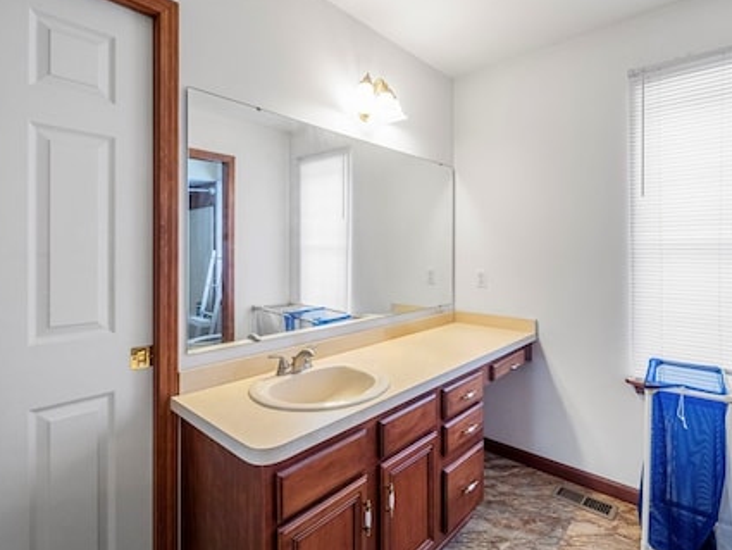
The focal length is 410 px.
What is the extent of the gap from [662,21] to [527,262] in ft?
4.57

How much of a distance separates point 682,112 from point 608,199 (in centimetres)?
51

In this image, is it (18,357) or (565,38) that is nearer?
(18,357)

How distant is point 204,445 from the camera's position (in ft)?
4.59

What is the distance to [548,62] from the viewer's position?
7.45 feet

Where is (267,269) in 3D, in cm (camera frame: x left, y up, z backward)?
(41, 3, -181)

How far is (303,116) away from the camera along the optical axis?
1.86 m

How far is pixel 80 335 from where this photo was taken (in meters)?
1.34

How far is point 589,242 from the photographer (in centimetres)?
219

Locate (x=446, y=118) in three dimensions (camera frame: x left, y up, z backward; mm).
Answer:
(-561, 1076, -2716)

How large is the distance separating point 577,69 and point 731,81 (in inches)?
27.6

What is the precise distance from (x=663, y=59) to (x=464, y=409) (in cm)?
196

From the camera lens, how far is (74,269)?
132 centimetres

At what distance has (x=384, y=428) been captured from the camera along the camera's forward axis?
1.48m

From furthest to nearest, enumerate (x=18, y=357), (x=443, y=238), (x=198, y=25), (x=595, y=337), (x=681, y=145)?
1. (x=443, y=238)
2. (x=595, y=337)
3. (x=681, y=145)
4. (x=198, y=25)
5. (x=18, y=357)

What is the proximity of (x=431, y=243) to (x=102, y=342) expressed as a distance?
1866 millimetres

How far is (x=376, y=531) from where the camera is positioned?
151cm

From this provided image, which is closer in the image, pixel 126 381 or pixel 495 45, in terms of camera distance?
pixel 126 381

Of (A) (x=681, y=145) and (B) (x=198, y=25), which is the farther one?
(A) (x=681, y=145)

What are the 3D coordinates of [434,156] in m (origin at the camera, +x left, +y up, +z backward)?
(-0.46, 0.79, -2.65)

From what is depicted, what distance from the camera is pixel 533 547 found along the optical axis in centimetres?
190

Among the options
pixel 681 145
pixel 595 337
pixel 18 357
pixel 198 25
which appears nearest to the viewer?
pixel 18 357

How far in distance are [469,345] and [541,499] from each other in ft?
2.97
